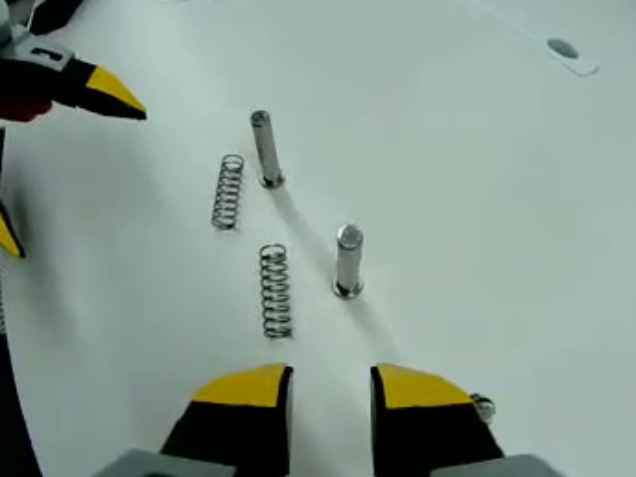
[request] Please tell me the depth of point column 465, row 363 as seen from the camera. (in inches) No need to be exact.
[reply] 8 inches.
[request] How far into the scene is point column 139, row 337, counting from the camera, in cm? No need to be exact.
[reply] 21 centimeters.
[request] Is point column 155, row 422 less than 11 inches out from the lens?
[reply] Yes.
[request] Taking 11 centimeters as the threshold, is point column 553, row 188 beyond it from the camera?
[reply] Yes.
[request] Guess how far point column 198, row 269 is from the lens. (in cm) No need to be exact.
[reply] 23 centimeters.
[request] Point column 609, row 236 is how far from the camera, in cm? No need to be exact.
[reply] 23 centimeters.
